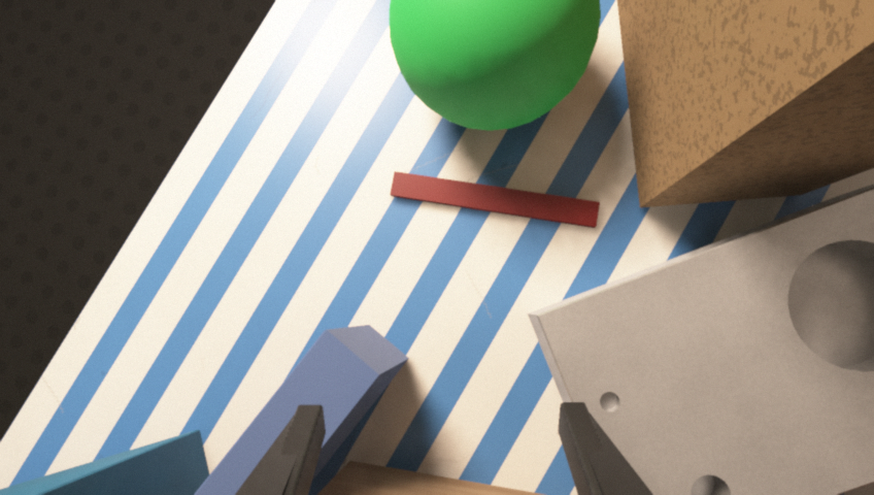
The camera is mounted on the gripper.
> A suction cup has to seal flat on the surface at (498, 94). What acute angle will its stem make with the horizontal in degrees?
27°
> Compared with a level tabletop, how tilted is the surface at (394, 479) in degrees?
90°
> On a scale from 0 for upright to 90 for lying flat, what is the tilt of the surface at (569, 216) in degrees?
89°
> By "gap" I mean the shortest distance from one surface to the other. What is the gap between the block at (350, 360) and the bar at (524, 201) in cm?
4.9 cm
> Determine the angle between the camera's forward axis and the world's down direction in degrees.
9°
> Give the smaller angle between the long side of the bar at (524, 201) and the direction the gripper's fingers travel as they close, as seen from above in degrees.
11°
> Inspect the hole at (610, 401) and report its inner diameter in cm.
0.5 cm
